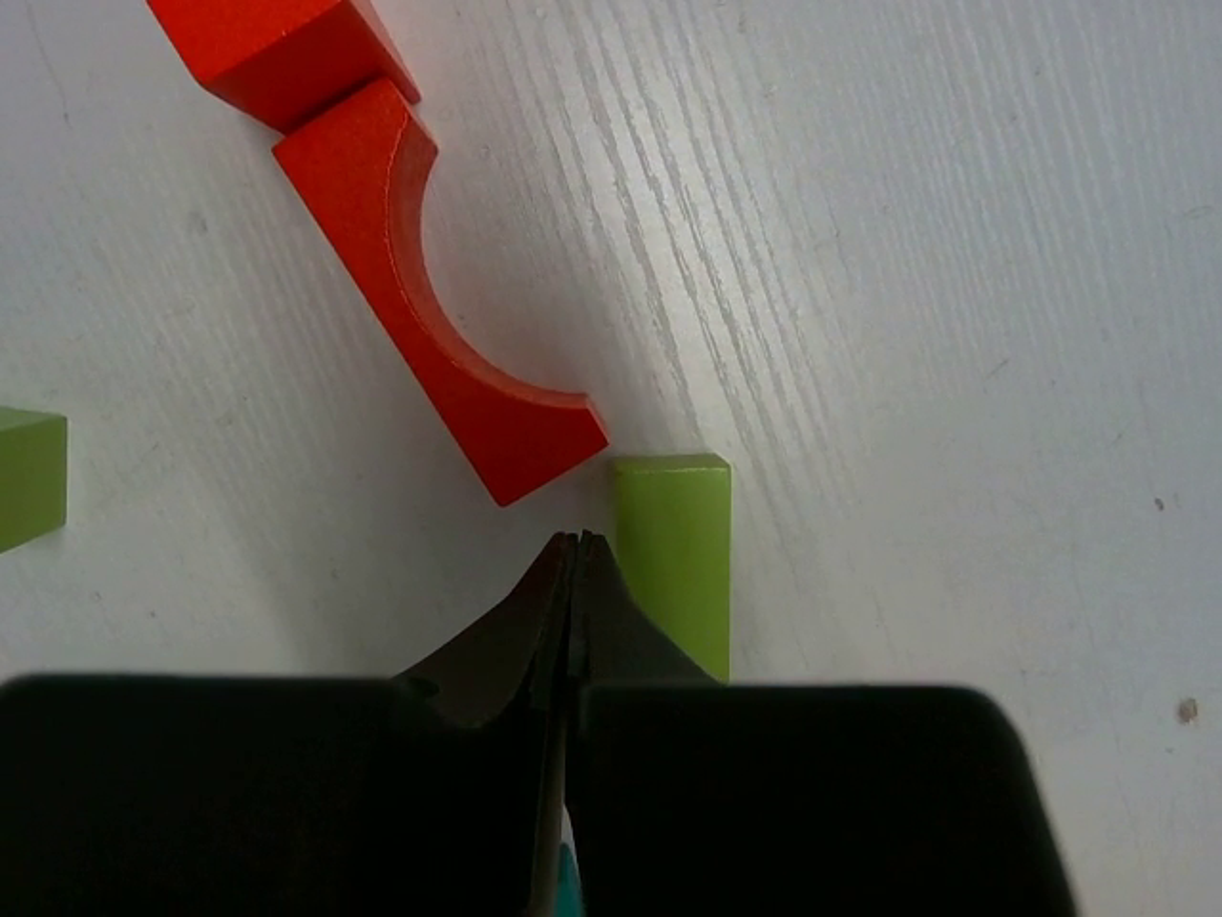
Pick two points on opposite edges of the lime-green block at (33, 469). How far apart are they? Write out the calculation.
Real size ~ 2.6 cm
Edge pixels: (33, 413), (33, 537)
Size in pixels = 537 - 413 = 124 px
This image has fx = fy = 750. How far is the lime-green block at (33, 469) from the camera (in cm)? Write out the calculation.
Distance = focal length * real size / size in pixels = 750 * 2.6 / 124 = 15.7 cm
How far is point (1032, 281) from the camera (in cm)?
16.1
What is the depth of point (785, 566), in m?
0.17
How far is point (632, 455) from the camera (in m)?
0.17
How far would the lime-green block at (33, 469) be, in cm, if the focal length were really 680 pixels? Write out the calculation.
Distance = focal length * real size / size in pixels = 680 * 2.6 / 124 = 14.3 cm
